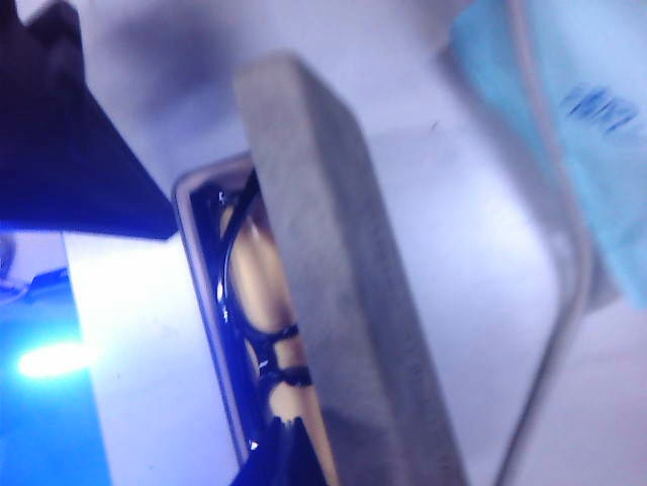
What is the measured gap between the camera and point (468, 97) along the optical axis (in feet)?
0.60

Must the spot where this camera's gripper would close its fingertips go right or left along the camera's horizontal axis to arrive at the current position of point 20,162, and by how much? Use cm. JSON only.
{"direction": "left", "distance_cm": 7.6}

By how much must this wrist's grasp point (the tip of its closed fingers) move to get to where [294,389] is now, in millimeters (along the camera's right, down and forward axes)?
(-4, 19, 80)

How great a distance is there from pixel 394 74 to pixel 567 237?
9.3 centimetres

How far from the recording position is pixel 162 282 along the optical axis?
0.652ft

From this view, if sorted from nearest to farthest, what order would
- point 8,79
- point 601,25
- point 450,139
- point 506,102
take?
point 8,79 < point 601,25 < point 506,102 < point 450,139

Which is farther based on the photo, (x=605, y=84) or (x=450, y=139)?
(x=450, y=139)

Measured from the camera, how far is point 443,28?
7.39 inches

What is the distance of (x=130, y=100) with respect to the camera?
0.682 ft

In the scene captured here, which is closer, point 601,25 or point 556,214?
point 601,25

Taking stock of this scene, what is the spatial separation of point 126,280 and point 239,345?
0.06 metres

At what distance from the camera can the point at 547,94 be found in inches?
5.79

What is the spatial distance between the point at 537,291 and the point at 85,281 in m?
0.19

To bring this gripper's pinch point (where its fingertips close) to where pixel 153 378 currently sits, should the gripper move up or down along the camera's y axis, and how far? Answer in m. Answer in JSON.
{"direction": "down", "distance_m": 0.021}

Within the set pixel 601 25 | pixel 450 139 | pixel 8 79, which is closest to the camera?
pixel 8 79

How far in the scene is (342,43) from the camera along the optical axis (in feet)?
0.64

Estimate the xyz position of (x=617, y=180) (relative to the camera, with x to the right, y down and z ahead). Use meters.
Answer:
(0.089, -0.019, 0.143)

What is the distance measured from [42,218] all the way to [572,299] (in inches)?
7.20

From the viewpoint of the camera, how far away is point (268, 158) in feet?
0.35

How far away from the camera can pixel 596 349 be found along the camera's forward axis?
171 mm

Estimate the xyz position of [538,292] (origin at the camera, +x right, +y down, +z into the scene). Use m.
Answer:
(0.079, 0.019, 0.175)

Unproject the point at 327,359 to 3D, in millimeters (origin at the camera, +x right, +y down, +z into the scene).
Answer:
(-1, 26, 102)

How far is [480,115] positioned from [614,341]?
0.10 meters

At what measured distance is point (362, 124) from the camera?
0.623ft

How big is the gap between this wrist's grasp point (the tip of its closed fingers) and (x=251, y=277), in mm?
87

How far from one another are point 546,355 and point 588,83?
0.317 ft
